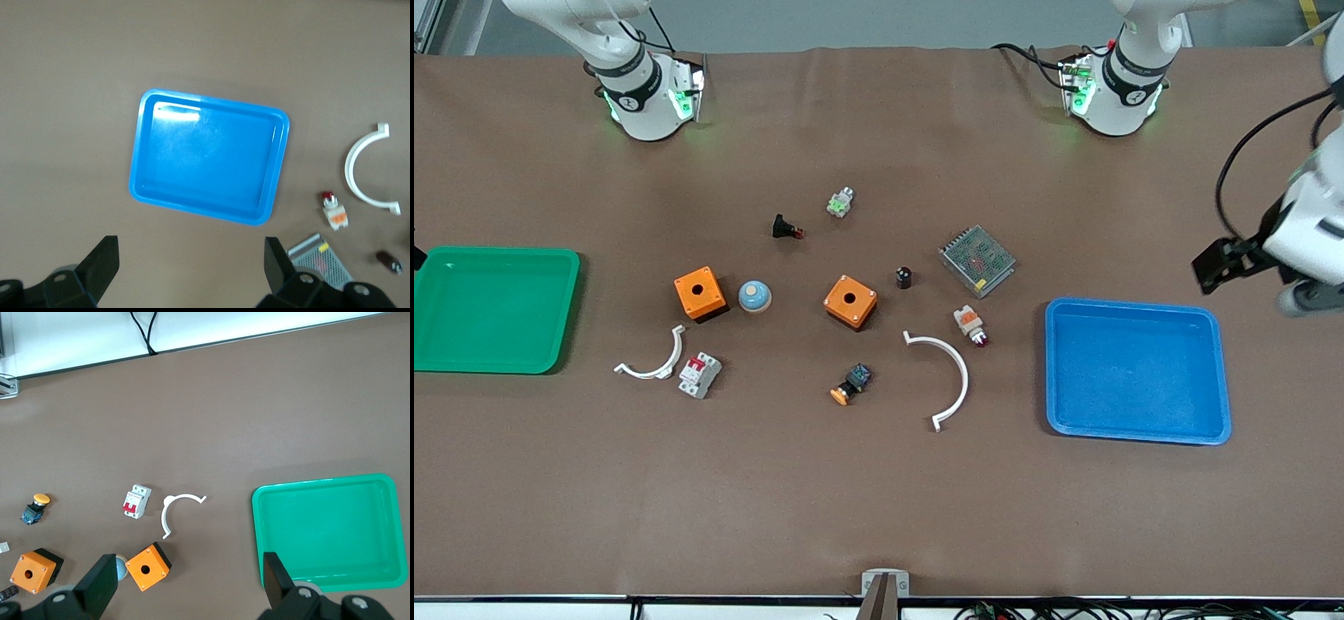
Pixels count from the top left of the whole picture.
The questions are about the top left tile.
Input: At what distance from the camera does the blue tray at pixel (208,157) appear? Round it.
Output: About 58 centimetres
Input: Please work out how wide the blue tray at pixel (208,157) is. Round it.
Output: About 33 centimetres
